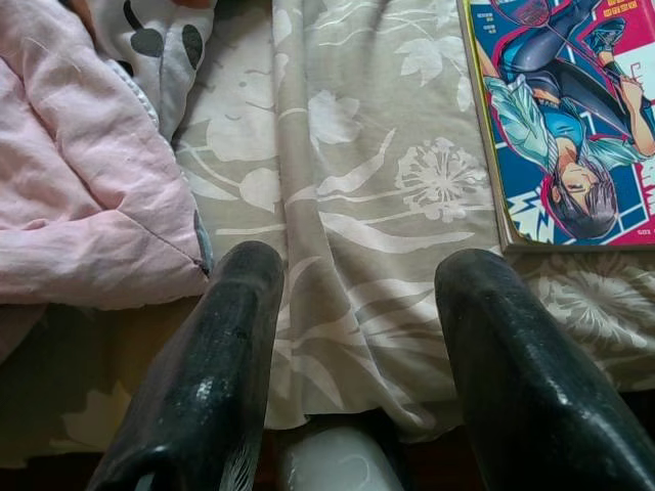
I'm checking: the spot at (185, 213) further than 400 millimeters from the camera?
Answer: no
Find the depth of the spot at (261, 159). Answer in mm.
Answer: approximately 261 millimeters
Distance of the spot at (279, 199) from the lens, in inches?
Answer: approximately 9.9 inches
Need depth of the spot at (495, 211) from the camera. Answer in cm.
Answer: approximately 26.0 centimeters
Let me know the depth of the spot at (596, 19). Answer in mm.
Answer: approximately 307 millimeters
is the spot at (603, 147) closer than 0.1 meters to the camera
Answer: no
